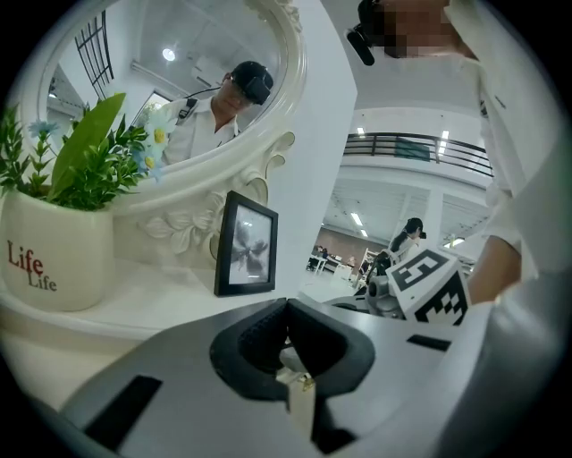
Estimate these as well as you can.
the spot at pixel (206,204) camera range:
19.4 cm.
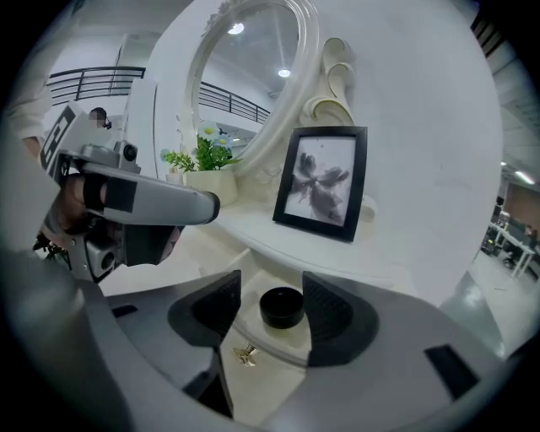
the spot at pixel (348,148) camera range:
14.7 cm.
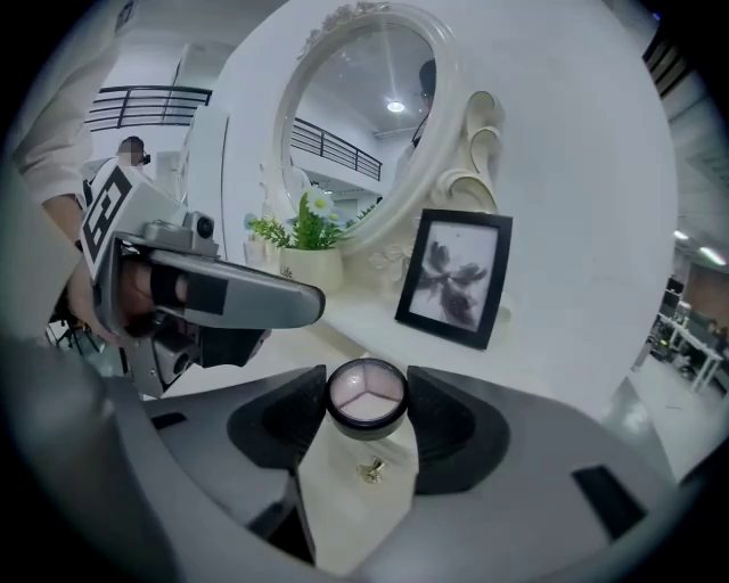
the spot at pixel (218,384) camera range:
19.1 cm.
